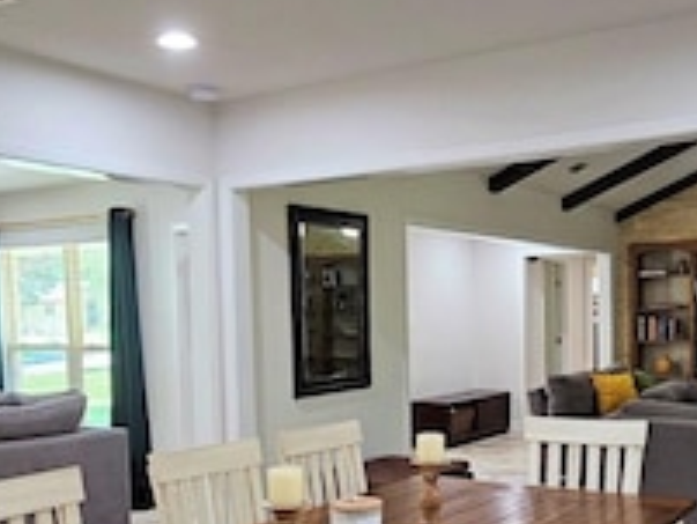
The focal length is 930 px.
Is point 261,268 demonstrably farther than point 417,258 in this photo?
No

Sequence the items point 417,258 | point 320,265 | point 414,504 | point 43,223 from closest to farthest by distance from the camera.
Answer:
1. point 414,504
2. point 320,265
3. point 43,223
4. point 417,258

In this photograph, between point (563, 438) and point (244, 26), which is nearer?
point (563, 438)

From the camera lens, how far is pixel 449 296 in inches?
408

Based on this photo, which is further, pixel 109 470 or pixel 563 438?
pixel 109 470

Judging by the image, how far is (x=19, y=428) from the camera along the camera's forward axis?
189 inches

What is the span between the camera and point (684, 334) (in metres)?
10.2

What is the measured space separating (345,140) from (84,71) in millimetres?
1322

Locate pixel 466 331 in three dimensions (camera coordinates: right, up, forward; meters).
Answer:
(1.37, -0.84, 10.64)

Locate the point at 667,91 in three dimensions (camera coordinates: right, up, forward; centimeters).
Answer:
(136, 69, 405)

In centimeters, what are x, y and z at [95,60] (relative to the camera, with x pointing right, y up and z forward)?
(-118, 90, 455)

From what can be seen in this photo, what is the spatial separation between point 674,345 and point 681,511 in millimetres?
8131

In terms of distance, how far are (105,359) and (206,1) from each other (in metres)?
4.31

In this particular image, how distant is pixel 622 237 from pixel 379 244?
486 cm

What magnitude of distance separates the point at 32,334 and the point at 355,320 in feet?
9.87

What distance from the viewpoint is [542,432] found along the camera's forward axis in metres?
3.21

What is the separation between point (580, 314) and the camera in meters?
11.6

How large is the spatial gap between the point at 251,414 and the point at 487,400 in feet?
16.5

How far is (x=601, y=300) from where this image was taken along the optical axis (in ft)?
36.5

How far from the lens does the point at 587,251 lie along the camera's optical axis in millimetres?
10188

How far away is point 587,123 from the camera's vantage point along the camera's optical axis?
426 cm

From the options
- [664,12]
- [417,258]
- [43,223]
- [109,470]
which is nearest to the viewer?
[664,12]

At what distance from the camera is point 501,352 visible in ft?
36.3
